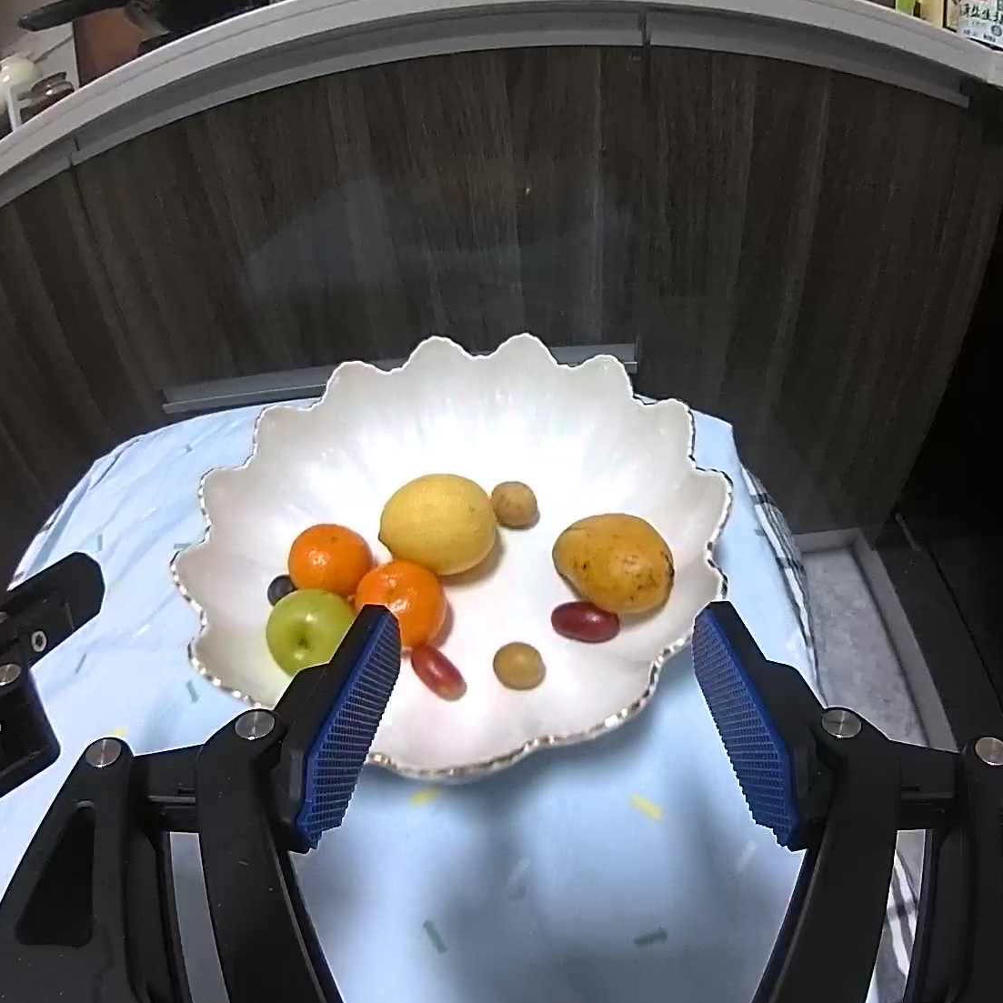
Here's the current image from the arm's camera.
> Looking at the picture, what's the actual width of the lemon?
59 mm.
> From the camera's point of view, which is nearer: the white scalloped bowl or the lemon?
The lemon.
